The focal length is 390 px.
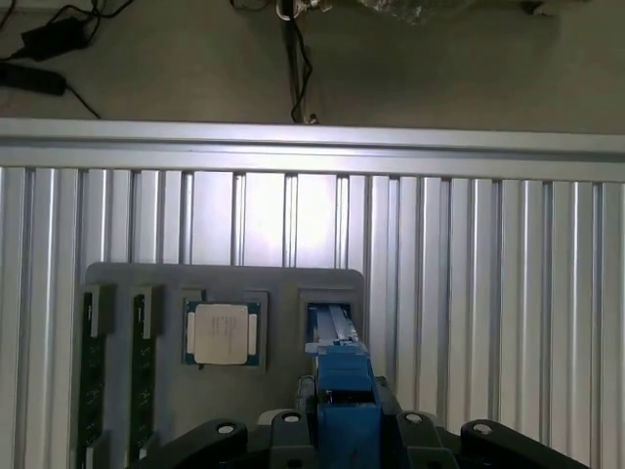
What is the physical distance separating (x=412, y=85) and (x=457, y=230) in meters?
0.99

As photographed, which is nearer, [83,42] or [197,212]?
[197,212]

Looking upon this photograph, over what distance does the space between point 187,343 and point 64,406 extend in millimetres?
113

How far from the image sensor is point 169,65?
1.14 metres

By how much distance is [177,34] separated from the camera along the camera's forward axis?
1146mm

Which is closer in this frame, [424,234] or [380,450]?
[380,450]

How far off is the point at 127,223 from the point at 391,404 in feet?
0.82

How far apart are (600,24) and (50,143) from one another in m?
1.53

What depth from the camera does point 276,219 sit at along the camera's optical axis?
29.4cm

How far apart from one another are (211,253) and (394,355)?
0.521 ft

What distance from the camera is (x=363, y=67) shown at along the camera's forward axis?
1.15 m

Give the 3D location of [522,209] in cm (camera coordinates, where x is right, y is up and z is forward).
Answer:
(16.6, 2.3, 29.9)

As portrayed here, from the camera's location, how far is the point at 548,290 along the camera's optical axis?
0.973 feet

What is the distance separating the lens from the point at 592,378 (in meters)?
0.29

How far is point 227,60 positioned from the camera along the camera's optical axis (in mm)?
1150

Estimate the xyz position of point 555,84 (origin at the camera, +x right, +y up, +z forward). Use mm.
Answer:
(750, 476, 1170)

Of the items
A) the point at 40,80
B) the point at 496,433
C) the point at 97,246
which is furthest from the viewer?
the point at 40,80

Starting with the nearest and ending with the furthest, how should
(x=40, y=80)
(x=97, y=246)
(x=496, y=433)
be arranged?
(x=496, y=433), (x=97, y=246), (x=40, y=80)

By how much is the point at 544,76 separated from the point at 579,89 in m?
0.12

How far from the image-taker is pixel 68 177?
0.956ft

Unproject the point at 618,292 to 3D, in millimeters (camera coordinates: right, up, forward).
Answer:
(241, -42, 298)

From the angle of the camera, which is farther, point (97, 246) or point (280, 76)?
point (280, 76)

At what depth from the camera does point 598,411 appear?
0.29m
